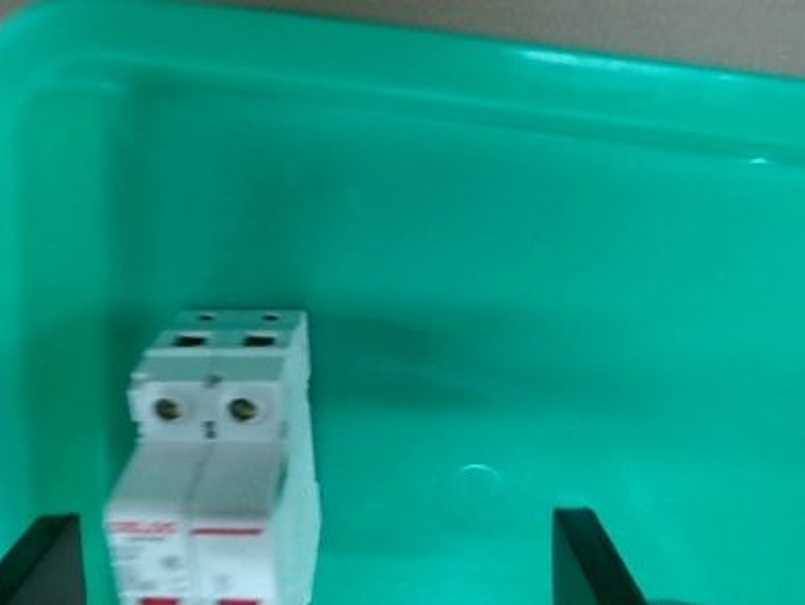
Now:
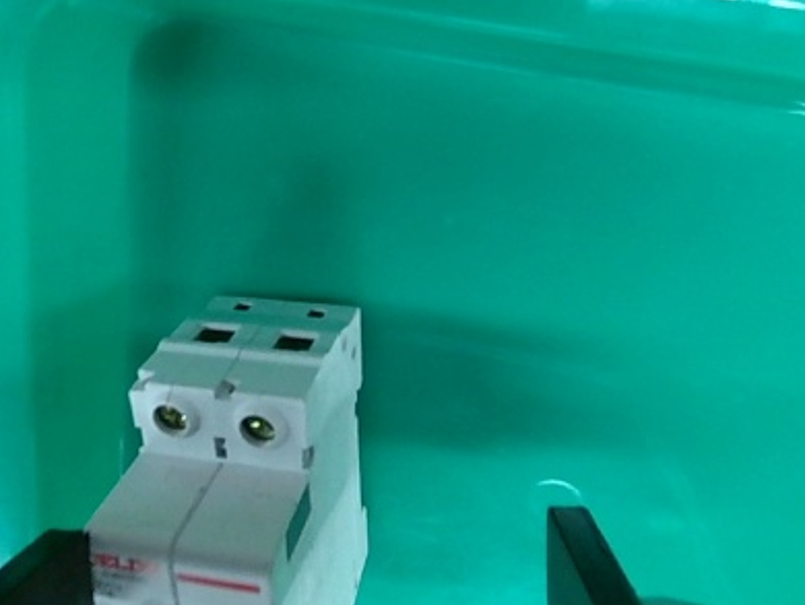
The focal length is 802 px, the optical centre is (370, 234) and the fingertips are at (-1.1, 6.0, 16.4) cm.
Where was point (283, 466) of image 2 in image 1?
[265, 439]
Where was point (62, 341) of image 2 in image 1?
[48, 355]
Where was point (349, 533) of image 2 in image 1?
[309, 498]
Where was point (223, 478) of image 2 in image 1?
[216, 453]
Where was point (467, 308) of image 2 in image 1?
[399, 309]
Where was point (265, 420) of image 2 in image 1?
[248, 401]
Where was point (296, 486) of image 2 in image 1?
[277, 453]
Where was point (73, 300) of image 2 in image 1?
[58, 320]
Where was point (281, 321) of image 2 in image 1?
[243, 325]
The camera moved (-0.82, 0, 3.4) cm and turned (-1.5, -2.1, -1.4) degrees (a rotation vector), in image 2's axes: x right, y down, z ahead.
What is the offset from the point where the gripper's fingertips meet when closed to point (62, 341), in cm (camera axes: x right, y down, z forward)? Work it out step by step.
Same point in image 1: (48, 355)
Lens distortion: small
Without the rotation = (48, 355) rotated by (1.5, 2.1, 1.4) degrees = (80, 325)
Disparity in x = 80 - 62 = 18 px
Pixels from centre = 80 - 370 = -290 px
Depth = (focal length * move right - pixels from centre * move ahead) / disparity = (802 * (-0.82) - (-290) * 3.4) / 18 = (-657.64 - (-986)) / 18 = 328.36 / 18 = 18.2 cm
Right of the camera = (x - centre x) * depth / focal length = (62 - 370) * 18.2 / 802 = -7.0 cm
Down from the camera = (y - centre y) * depth / focal length = (341 - 234) * 18.2 / 802 = 2.4 cm
Offset = (right, down, depth) - fingertips = (-7.0, 2.4, 18.2) - (-1.1, 6.0, 16.4) = (-5.9, -3.6, 1.8) cm
Between the fingers? no
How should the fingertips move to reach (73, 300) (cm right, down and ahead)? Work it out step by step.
Same point in image 1: (58, 320)
Lens distortion: small
Without the rotation = (58, 320) rotated by (1.5, 2.1, 1.4) degrees = (90, 291)
Disparity in x = 90 - 73 = 17 px
Pixels from centre = 90 - 370 = -280 px
Depth = (focal length * move right - pixels from centre * move ahead) / disparity = (802 * (-0.82) - (-280) * 3.4) / 17 = (-657.64 - (-952)) / 17 = 294.36 / 17 = 17.3 cm
Right of the camera = (x - centre x) * depth / focal length = (73 - 370) * 17.3 / 802 = -6.4 cm
Down from the camera = (y - centre y) * depth / focal length = (300 - 234) * 17.3 / 802 = 1.4 cm
Offset = (right, down, depth) - fingertips = (-6.4, 1.4, 17.3) - (-1.1, 6.0, 16.4) = (-5.3, -4.6, 0.9) cm
Between the fingers? no
